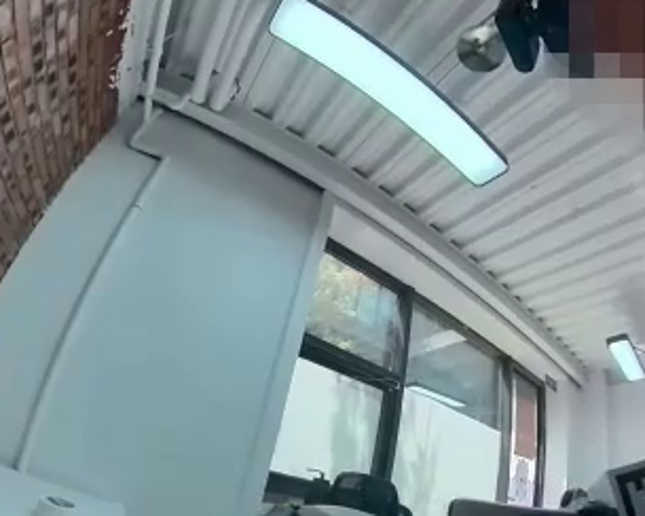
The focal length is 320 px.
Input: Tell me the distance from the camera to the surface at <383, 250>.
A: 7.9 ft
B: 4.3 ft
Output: A
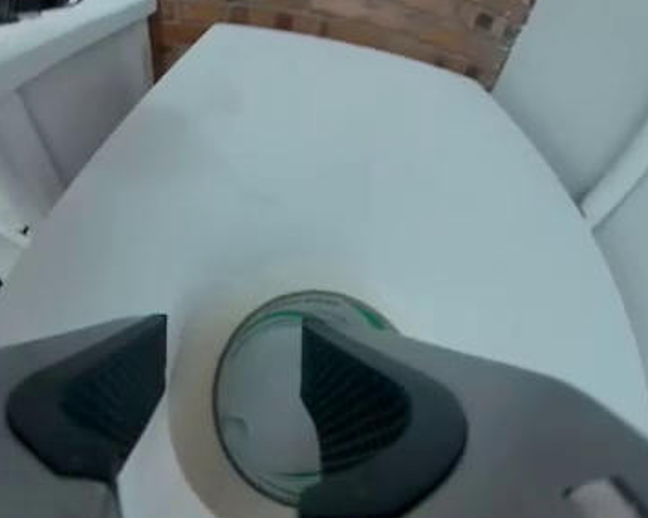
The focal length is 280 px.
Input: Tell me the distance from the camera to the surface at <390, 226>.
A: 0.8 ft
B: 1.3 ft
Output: A
